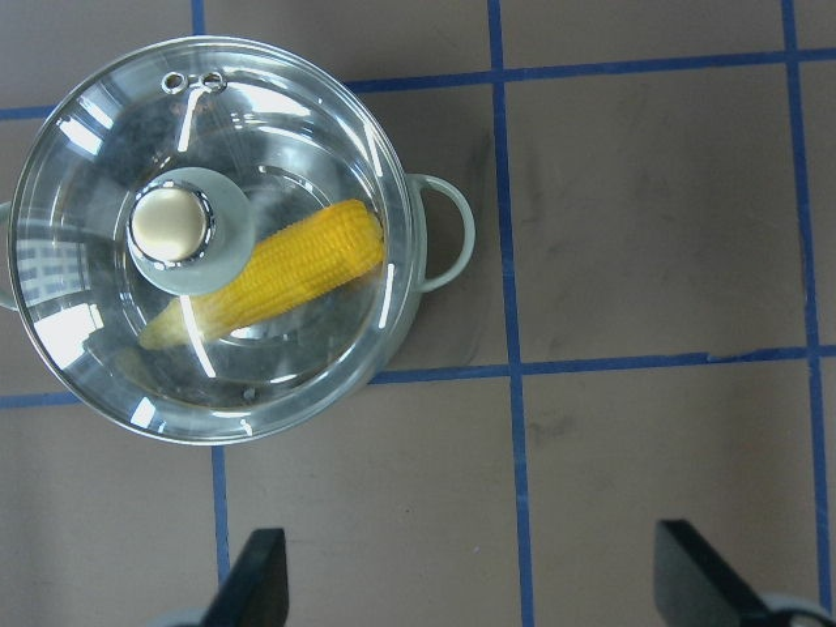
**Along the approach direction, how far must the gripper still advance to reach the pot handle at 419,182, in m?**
Roughly 0.220 m

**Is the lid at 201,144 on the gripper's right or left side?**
Left

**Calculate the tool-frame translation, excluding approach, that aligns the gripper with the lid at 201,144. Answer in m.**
0.164 m to the left, 0.151 m up

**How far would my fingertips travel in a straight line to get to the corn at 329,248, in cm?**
Roughly 26.5 cm

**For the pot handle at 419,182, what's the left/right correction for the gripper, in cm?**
1.3 cm to the left

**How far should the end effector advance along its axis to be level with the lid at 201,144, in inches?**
Roughly 10.7 in

